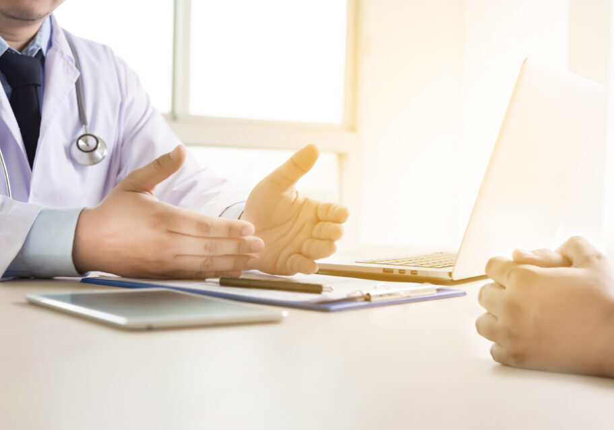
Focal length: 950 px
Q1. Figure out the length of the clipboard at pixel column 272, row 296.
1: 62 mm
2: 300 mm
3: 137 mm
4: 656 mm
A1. 2: 300 mm

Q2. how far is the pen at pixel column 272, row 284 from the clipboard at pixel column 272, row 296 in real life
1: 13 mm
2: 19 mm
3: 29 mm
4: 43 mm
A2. 4: 43 mm

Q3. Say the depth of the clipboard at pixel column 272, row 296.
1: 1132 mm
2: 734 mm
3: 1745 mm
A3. 2: 734 mm

